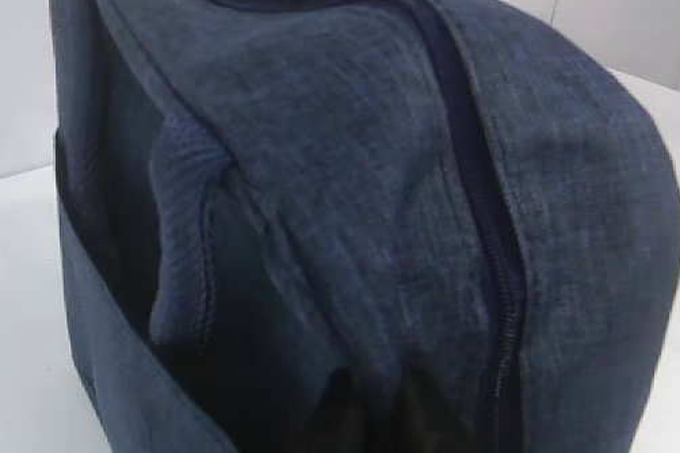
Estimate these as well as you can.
How deep is the bag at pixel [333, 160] relative to the fingertips, in the gripper's pointing direction? Give it in cm. Reply in plain English. Along the tool axis, the bag sits beyond the tool tip by 1.2 cm.
How much left-right adjustment before the fingers are lined up with the bag? Give it in cm. Reply in plain English. The side-to-side move that centers the gripper on the bag is 0.8 cm to the left.
how far is the bag off the gripper line vertically in the hand cam
Give it in cm. Reply in plain English. According to the wrist camera, the bag sits relative to the claw's center line at 4.5 cm up.
